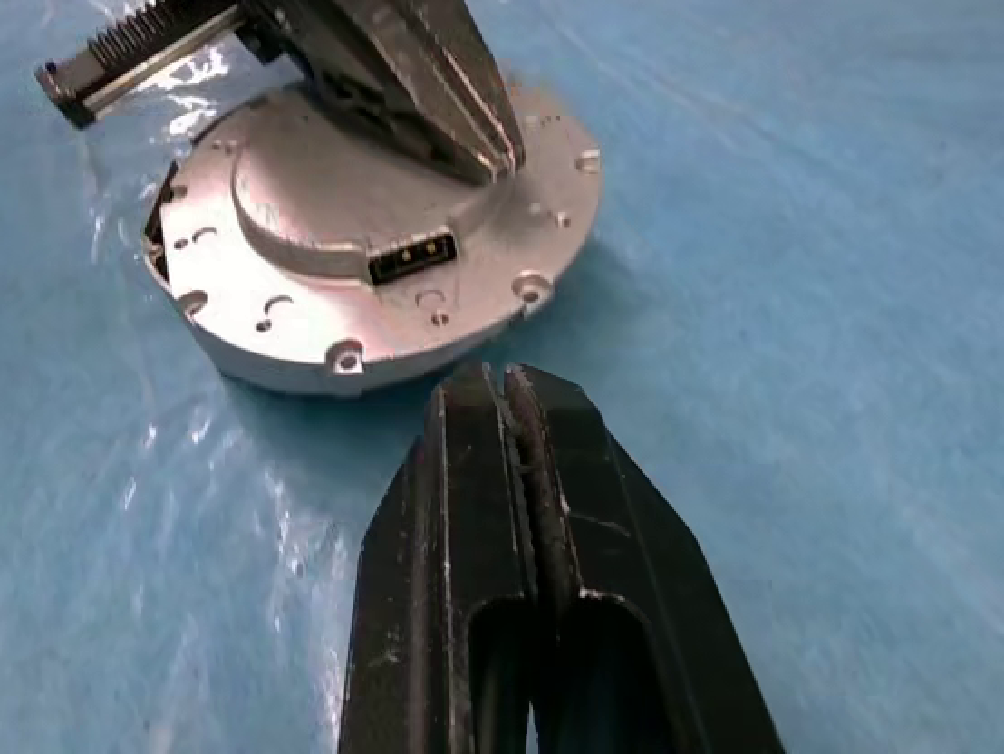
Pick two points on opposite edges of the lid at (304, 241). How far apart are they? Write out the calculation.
Physical size ≈ 9.4 cm
Edges: (145, 243), (584, 239)
Size in the image = sqrt((584 - 145)^2 + (243 - 239)^2) = 439 px
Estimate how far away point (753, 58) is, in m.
0.212
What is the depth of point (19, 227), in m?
0.228
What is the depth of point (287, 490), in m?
0.147
